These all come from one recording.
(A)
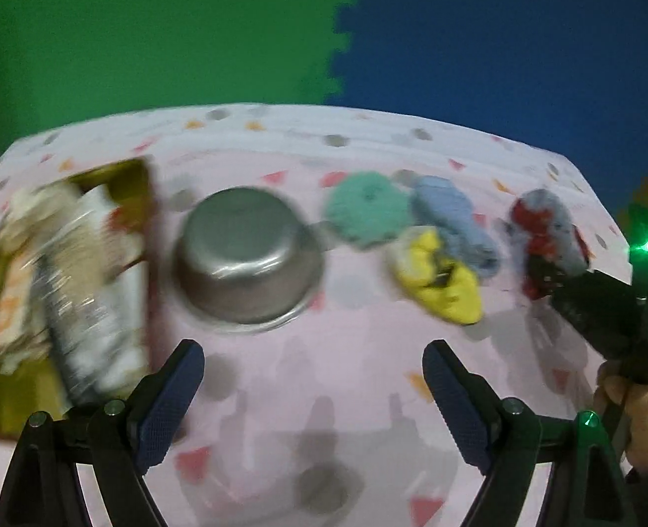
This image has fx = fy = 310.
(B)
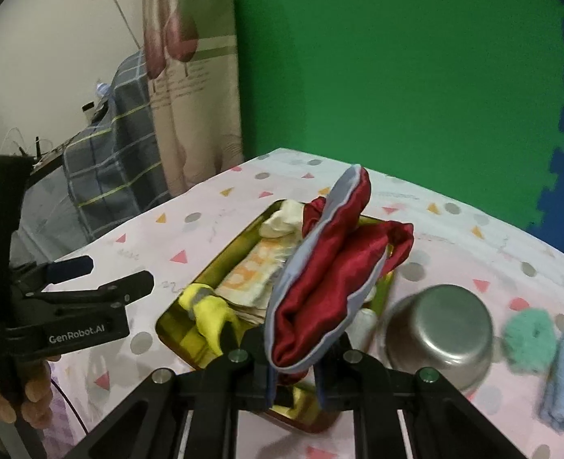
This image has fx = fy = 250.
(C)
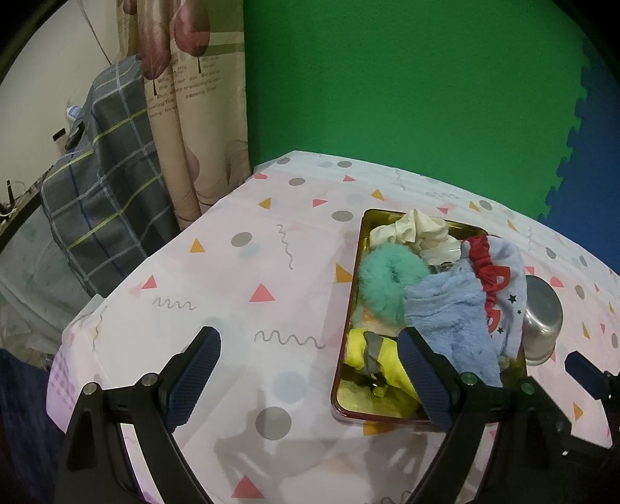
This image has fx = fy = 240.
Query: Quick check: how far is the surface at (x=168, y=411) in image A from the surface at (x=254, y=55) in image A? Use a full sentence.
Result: The segment joining the surface at (x=168, y=411) in image A and the surface at (x=254, y=55) in image A has a length of 0.441 m.
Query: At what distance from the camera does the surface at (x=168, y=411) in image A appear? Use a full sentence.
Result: From the lens, the surface at (x=168, y=411) in image A is about 0.075 m away.
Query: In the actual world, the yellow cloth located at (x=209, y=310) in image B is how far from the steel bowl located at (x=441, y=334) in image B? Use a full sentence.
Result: A string stretched from the yellow cloth located at (x=209, y=310) in image B to the steel bowl located at (x=441, y=334) in image B would measure 0.199 m.
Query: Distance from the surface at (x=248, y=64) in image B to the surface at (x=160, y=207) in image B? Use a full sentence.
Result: In the real scene, the surface at (x=160, y=207) in image B and the surface at (x=248, y=64) in image B are separated by 0.480 m, point to point.
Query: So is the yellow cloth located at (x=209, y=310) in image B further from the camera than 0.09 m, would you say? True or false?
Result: true
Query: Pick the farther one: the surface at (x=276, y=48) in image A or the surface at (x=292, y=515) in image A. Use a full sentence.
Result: Measured from the camera, the farther of the surface at (x=276, y=48) in image A and the surface at (x=292, y=515) in image A is the surface at (x=276, y=48) in image A.
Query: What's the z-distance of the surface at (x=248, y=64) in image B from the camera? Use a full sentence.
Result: The surface at (x=248, y=64) in image B sits 0.615 m from the camera.
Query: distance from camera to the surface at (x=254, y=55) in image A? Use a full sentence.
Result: The distance from the camera to the surface at (x=254, y=55) in image A is 0.352 m.
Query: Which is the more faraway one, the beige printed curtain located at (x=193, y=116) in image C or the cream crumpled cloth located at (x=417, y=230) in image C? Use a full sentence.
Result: Of the beige printed curtain located at (x=193, y=116) in image C and the cream crumpled cloth located at (x=417, y=230) in image C, the more remote from the camera is the beige printed curtain.
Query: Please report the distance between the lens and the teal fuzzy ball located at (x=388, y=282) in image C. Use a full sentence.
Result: The z-distance from the camera to the teal fuzzy ball located at (x=388, y=282) in image C is 0.199 m.
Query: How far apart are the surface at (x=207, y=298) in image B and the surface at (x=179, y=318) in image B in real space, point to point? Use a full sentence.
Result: Taking depth into account, the surface at (x=207, y=298) in image B and the surface at (x=179, y=318) in image B are 0.045 m apart.
